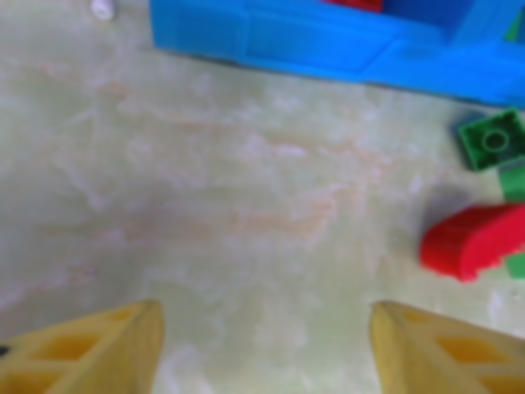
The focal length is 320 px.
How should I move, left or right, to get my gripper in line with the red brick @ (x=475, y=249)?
right

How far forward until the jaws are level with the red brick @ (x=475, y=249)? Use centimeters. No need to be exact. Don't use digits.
six centimetres

